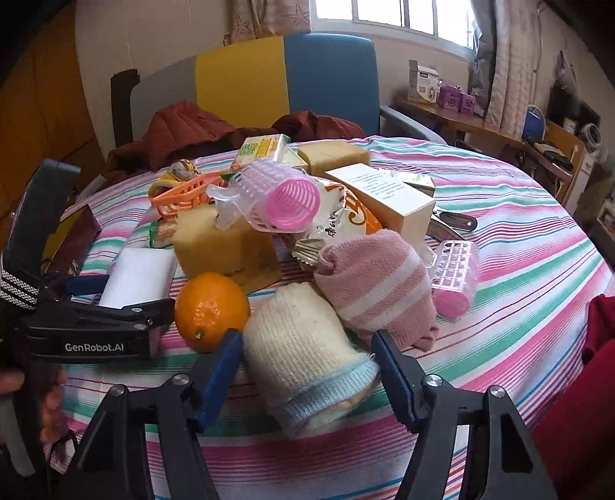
What's the z-distance of the surface at [478, 283] from the camera?
Answer: I'd say 16.8 centimetres.
Say how far the surface at [209, 374] is from the white carton at [388, 192].
Answer: Roughly 17.9 centimetres in a straight line.
How much further from the camera does the surface at [449, 119] appear to be than the white carton at [388, 192]?
Answer: That's about 43.0 centimetres.
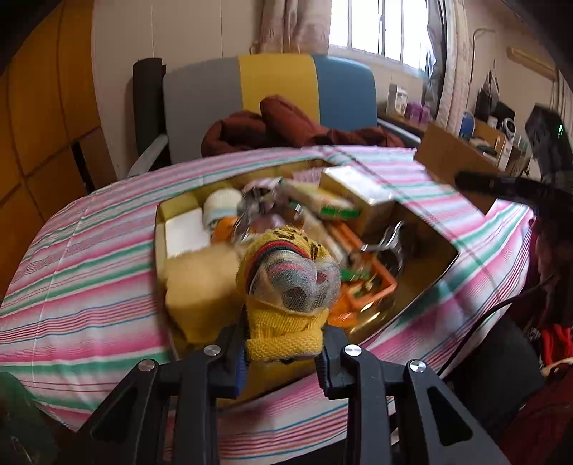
What's the z-distance of the crowded tray at [423, 283] from the camera?
Answer: I'd say 20.7 centimetres.
Say how far the surface at [349, 251] is from the crowded tray at [423, 283].
Answer: Roughly 10.2 centimetres in a straight line.
How much further from the camera does the yellow sock at [287, 286] appear to be than the surface at [422, 407]?
Answer: That's about 4.0 centimetres.
